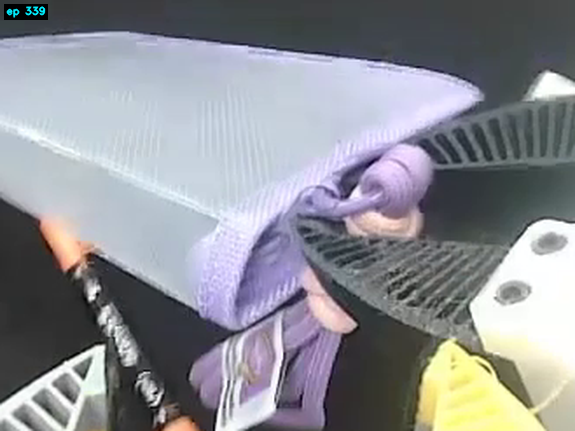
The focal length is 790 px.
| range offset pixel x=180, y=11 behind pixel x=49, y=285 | 94 millimeters |
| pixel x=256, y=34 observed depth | 409 millimeters |
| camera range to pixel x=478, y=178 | 206 millimeters |
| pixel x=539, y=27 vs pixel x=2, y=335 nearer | pixel x=2, y=335 |
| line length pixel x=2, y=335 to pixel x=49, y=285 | 27 millimeters |
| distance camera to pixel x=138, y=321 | 315 millimeters |
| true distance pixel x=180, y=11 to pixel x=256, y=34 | 40 millimeters |
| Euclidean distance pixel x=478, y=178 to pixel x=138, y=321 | 162 millimeters |
